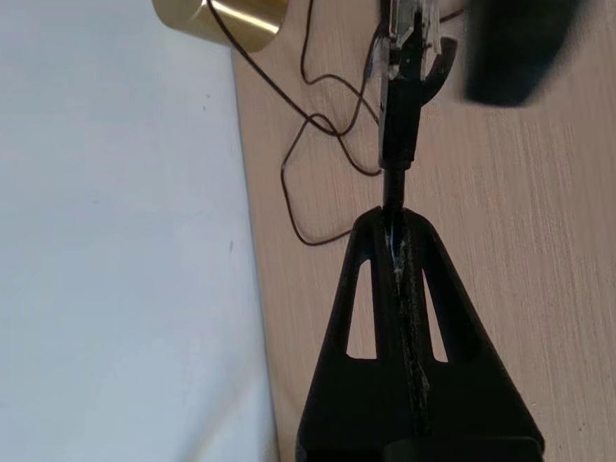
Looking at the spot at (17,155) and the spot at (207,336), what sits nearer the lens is the spot at (17,155).
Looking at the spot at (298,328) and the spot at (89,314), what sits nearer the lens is the spot at (89,314).
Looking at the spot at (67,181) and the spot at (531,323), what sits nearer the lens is the spot at (531,323).
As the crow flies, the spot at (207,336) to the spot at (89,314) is 13 centimeters.
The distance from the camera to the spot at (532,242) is 37 centimeters.
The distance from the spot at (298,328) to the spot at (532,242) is 29 centimeters.
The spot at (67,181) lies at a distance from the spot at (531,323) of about 44 centimeters.
